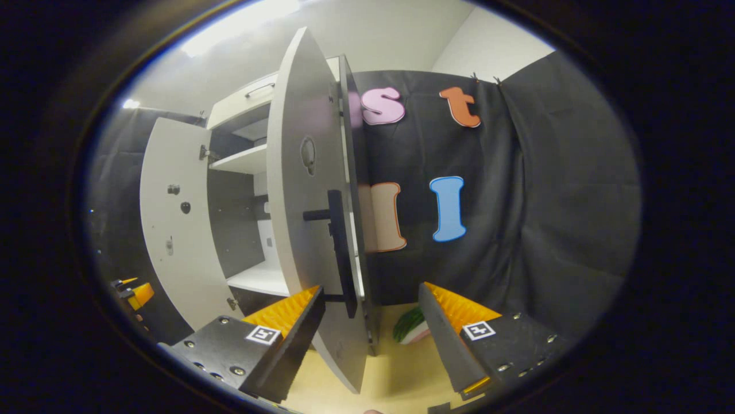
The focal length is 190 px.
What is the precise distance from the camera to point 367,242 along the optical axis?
423 millimetres

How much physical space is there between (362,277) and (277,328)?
0.326 m

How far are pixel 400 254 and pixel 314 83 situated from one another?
728 mm

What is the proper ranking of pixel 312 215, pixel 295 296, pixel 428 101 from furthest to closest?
1. pixel 428 101
2. pixel 312 215
3. pixel 295 296

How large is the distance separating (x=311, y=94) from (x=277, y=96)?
90 millimetres

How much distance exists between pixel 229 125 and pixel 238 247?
0.525 m

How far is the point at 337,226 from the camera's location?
0.146 meters

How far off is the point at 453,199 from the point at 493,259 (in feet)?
1.373

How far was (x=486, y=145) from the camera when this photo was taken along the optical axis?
67.4 centimetres

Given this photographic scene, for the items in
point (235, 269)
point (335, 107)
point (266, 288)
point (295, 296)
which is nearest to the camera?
point (295, 296)

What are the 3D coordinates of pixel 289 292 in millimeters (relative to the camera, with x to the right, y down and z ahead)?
(-68, 80, 136)

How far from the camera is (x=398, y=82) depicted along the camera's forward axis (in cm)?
66.5

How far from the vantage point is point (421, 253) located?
749mm

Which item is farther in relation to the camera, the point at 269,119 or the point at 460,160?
the point at 460,160

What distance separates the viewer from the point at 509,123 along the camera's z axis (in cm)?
63.2

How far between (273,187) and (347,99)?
346 millimetres

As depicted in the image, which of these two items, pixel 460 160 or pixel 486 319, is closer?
pixel 486 319

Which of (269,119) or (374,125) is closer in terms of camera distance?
(269,119)

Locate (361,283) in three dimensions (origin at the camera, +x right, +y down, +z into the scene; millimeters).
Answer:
(-15, 187, 396)

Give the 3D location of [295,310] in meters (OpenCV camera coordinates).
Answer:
(-0.050, 0.076, 0.102)

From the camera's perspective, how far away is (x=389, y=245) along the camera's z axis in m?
0.753

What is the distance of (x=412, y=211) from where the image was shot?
0.729 meters

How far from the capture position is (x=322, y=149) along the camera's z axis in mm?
241
